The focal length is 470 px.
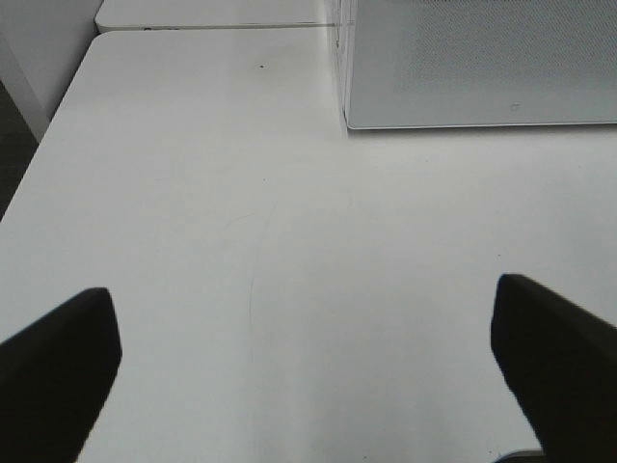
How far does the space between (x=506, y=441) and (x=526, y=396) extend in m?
0.269

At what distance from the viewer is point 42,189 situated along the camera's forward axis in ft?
1.623

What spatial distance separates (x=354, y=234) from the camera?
45.2cm

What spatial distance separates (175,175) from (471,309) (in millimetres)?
321

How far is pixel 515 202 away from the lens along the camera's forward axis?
0.475 meters

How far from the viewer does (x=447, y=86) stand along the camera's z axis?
19.26 inches

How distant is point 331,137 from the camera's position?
1.783 feet

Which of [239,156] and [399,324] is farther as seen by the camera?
[239,156]

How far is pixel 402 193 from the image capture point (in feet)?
1.592

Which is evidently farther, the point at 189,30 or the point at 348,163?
the point at 189,30

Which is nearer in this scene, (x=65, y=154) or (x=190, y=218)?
(x=190, y=218)

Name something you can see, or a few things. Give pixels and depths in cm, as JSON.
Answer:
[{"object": "white worktop", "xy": [241, 241], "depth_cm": 44.8}]

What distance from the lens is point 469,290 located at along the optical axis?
41.0 cm

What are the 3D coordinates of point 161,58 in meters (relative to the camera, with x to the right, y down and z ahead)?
(-0.198, -0.208, 0.654)

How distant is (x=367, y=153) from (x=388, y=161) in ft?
0.083

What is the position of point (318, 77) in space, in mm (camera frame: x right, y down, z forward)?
(16, -173, 620)

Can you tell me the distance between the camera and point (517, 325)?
0.110 m

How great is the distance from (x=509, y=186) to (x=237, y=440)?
0.350 meters
